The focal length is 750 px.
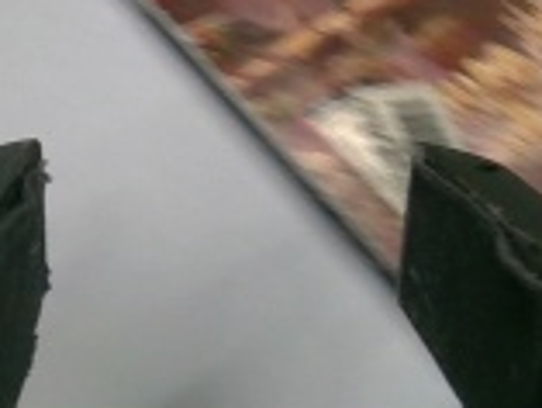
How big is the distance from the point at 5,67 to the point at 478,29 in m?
0.113

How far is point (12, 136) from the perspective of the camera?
158 millimetres

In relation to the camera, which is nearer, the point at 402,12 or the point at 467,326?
the point at 467,326

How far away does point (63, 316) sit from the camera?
13.8 centimetres

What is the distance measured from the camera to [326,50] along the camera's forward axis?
179mm

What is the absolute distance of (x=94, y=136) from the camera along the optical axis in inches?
6.36

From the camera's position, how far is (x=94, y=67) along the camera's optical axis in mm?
172

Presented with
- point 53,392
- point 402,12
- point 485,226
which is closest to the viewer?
point 485,226

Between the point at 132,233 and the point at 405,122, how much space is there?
0.214ft

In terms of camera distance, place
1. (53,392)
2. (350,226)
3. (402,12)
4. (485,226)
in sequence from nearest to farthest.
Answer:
(485,226) < (53,392) < (350,226) < (402,12)

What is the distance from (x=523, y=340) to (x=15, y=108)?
0.400 ft

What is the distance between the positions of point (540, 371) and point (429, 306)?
2.2 centimetres

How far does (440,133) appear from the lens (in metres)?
0.169

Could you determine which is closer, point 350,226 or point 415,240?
point 415,240

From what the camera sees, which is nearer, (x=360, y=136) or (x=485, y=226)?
(x=485, y=226)

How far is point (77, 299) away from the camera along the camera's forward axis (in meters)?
0.140

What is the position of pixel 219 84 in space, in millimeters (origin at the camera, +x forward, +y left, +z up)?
(174, 12, 28)

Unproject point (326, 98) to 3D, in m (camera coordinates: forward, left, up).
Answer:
(0.173, -0.012, 0.024)

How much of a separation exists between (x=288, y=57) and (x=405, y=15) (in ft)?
0.105

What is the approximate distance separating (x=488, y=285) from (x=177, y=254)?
0.076m

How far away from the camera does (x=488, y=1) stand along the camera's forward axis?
0.632 feet

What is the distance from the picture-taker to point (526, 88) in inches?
6.99

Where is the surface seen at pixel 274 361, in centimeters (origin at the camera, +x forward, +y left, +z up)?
(14.1, 0.0, -2.8)
